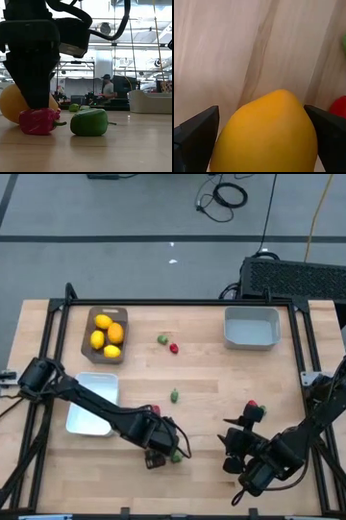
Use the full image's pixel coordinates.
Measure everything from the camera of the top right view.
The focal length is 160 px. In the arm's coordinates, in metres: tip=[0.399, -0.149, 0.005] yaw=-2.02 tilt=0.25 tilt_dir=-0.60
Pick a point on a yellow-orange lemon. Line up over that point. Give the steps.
Yellow-orange lemon: pixel (269, 129)
Spot straight below the gripper: (260, 114)
Offset right in the image ≈ 0.000 m
Offset up in the image ≈ 0.003 m
Image right, in the arm's axes = (cos(yaw), sin(yaw)) = (cos(-2.02), sin(-2.02)) = (-0.434, -0.901)
Image up, in the arm's axes = (-sin(yaw), cos(yaw)) = (0.901, -0.434)
Move = offset right · image right + offset up · image up = 0.000 · (-0.434, -0.901) + 0.003 · (0.901, -0.434) = (0.003, -0.001) m
New position = tip + move = (0.399, -0.149) + (0.003, -0.001) = (0.402, -0.150) m
Distance to move = √(0.003² + (-0.001)²) = 0.003 m
Already lined up (within 0.02 m)? 0.003 < 0.02, so yes
